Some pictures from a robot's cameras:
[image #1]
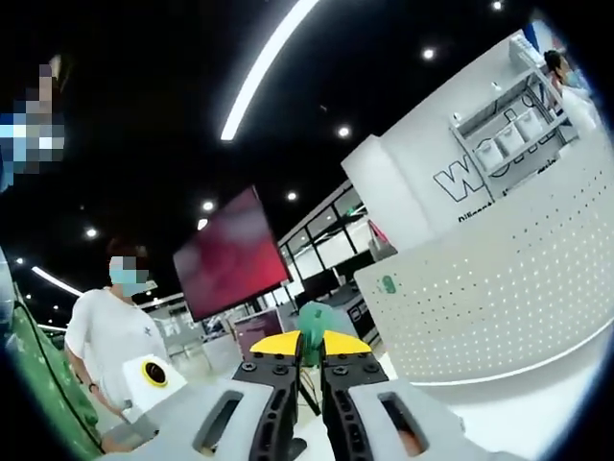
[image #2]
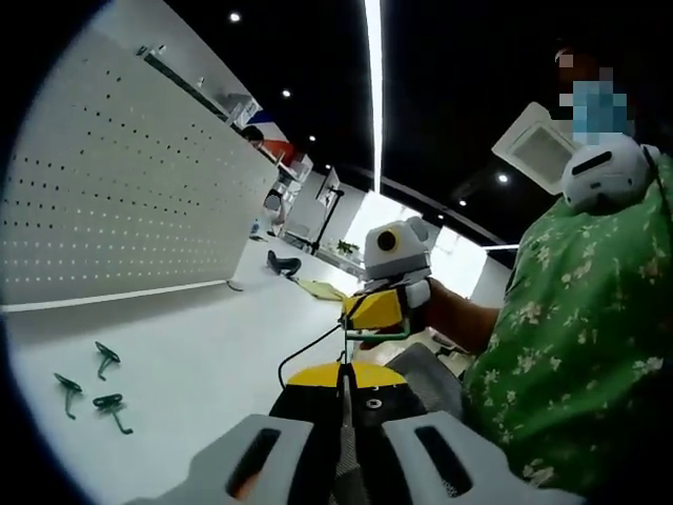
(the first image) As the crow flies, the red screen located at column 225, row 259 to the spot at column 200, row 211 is 3.07 m.
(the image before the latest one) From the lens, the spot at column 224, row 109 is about 1.80 m away.
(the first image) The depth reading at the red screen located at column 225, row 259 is 0.71 m.
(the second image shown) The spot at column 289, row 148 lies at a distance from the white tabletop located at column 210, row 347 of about 5.13 m.
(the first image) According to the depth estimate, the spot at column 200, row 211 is 3.24 m from the camera.
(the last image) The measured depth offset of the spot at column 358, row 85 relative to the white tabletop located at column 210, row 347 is 2.02 m.
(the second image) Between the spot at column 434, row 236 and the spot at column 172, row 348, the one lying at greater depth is the spot at column 434, row 236.
